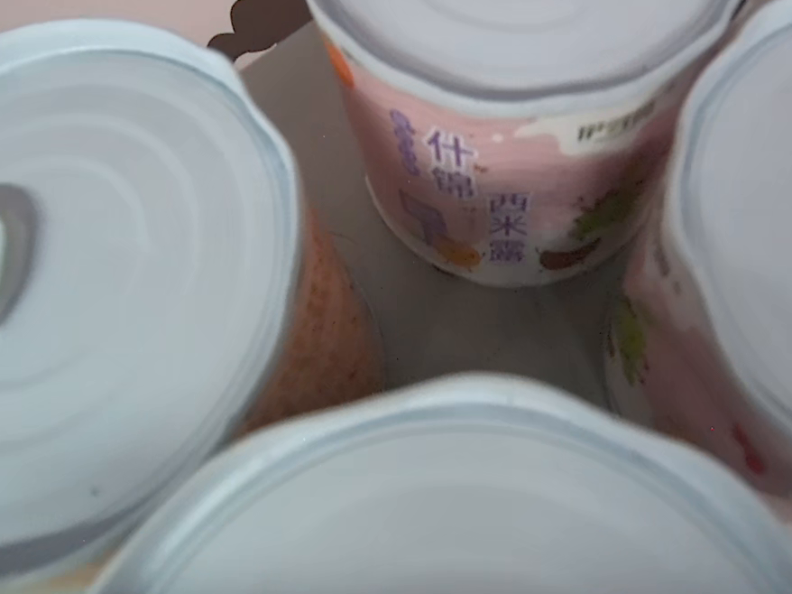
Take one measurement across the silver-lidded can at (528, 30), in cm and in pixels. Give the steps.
True span ≈ 5.9 cm
Edge pixels: (321, 30), (724, 30)
Span in the image = 724 − 321 = 403 px
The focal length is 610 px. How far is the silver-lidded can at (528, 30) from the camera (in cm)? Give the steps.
Distance from the camera = focal length × true span ÷ span in the image = 610 × 5.9 ÷ 403 = 8.9 cm
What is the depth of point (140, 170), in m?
0.087
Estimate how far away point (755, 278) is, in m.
0.074
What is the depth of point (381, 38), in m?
0.091
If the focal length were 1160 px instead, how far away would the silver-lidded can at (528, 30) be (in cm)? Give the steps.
Distance from the camera = focal length × true span ÷ span in the image = 1160 × 5.9 ÷ 403 = 17.0 cm
